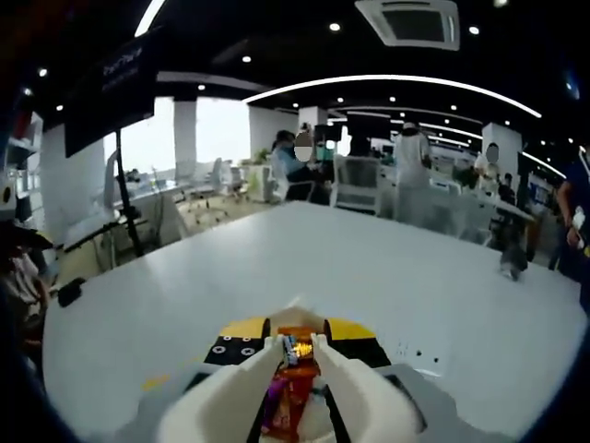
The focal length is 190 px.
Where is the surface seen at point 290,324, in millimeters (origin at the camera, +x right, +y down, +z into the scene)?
(-12, 146, 273)

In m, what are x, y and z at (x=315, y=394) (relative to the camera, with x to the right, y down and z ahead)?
(0.020, 0.195, 0.168)

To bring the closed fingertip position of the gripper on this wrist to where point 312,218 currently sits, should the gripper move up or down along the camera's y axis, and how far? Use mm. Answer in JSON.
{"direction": "up", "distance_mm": 96}

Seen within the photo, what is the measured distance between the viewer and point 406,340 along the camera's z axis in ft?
0.788

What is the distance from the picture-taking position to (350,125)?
2300 mm

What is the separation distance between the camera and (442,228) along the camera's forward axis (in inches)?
27.69

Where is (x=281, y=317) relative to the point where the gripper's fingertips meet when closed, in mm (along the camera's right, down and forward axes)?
(-37, 79, 145)

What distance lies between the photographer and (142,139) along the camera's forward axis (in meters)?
2.859

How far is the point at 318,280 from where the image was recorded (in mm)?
404

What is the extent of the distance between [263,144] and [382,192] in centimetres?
464.4

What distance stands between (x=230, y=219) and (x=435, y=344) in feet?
10.090

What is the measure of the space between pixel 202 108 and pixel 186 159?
4.506 feet

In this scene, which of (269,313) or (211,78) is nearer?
(269,313)

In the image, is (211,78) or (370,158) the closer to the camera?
(370,158)

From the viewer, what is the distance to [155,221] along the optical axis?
1680mm

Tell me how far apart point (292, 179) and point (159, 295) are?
195.8cm

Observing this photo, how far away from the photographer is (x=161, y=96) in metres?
2.799

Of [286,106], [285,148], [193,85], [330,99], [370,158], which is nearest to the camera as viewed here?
[370,158]

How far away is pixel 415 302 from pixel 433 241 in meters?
0.363

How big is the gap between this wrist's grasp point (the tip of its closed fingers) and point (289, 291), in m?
0.254

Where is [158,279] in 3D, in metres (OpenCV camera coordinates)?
(-0.335, 0.121, 0.368)

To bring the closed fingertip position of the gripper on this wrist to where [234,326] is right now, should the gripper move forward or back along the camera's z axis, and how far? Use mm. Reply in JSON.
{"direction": "back", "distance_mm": 36}

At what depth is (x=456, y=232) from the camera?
677mm

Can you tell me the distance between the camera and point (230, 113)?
442.1 centimetres

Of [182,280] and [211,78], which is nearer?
[182,280]

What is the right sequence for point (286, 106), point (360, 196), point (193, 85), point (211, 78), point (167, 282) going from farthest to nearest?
point (286, 106) → point (193, 85) → point (211, 78) → point (360, 196) → point (167, 282)

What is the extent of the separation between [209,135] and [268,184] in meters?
2.273
